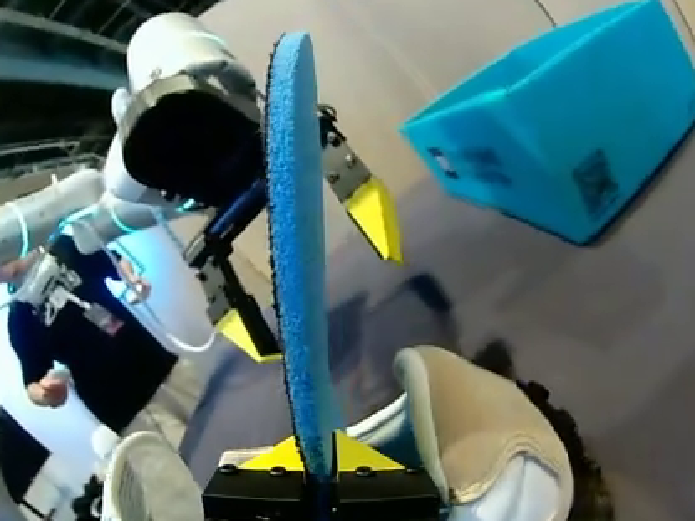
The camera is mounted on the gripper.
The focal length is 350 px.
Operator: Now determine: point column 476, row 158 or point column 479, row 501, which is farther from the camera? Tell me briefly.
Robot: point column 476, row 158
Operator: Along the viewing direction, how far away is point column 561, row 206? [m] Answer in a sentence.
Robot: It's 0.252 meters away.
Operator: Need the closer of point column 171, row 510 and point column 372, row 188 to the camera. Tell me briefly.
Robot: Point column 171, row 510, it seems.
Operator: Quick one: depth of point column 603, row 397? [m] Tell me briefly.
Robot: Roughly 0.145 meters.
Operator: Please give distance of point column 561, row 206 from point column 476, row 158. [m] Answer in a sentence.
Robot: My estimate is 0.124 meters.
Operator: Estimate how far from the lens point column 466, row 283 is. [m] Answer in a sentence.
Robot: Point column 466, row 283 sits about 0.339 meters away.
